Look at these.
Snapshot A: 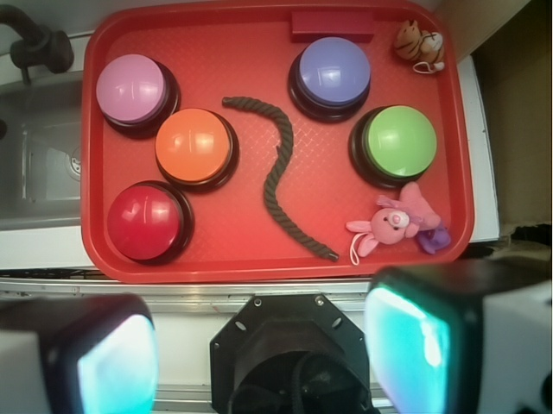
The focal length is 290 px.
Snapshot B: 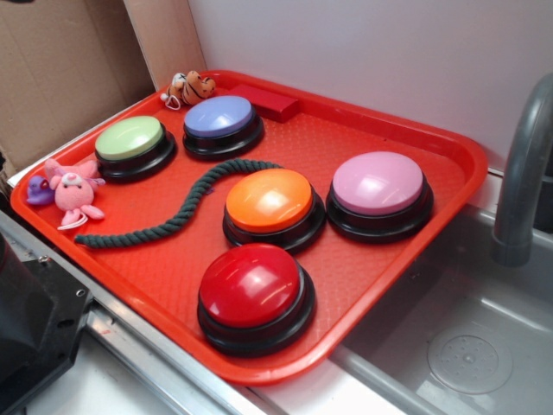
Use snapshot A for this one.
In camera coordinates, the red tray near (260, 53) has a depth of thirty-one centimetres.
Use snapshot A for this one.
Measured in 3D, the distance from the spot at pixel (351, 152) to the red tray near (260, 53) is fifteen centimetres.
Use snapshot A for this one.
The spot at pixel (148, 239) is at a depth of twenty-seven centimetres.
